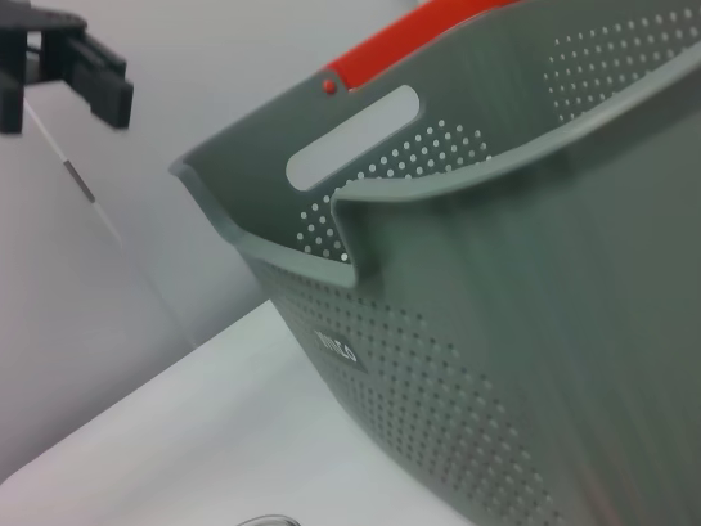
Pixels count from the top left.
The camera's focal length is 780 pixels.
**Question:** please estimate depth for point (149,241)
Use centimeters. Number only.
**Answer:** 76.2

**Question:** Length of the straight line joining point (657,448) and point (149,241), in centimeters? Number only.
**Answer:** 61.4

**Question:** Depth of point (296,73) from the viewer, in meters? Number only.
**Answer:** 0.765

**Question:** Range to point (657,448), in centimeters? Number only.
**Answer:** 22.1

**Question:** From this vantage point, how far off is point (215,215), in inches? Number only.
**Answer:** 16.5

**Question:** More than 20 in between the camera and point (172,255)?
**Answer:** Yep.

